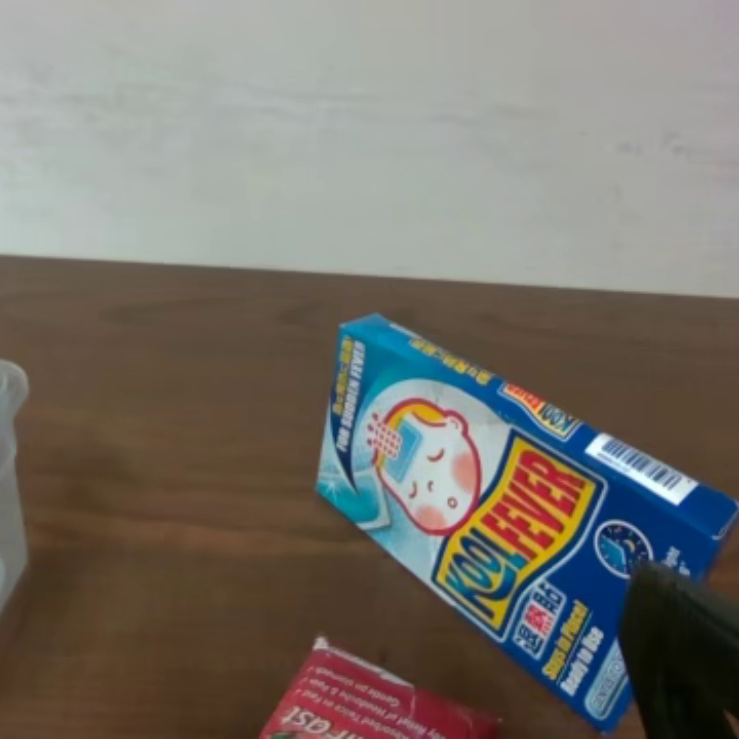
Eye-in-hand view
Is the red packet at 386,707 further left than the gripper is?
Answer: No
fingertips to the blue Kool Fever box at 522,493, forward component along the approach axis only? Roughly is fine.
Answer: About 14 centimetres along the axis.
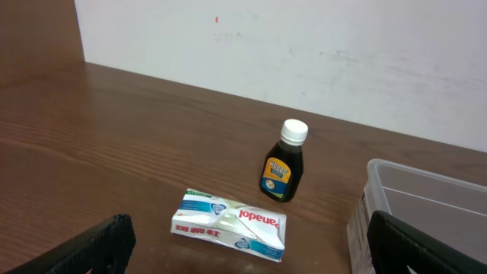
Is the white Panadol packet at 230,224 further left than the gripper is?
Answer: Yes
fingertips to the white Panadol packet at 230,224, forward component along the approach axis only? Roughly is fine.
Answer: About 12 centimetres along the axis.
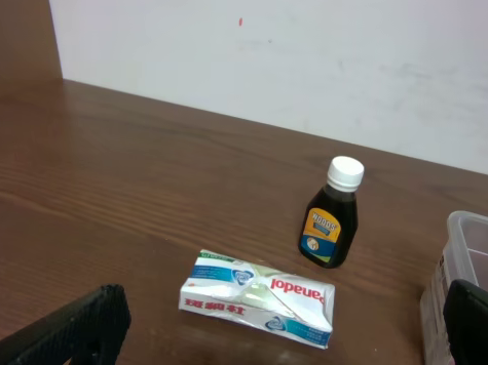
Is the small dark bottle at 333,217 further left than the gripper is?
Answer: No
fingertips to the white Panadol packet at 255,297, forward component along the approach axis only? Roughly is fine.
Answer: About 12 centimetres along the axis.
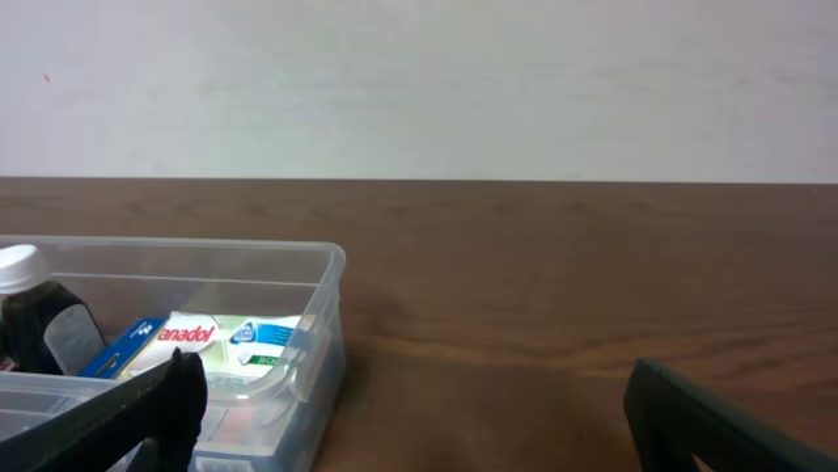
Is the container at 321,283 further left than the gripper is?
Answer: Yes
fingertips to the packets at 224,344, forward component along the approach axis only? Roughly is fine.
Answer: About 14 centimetres along the axis.
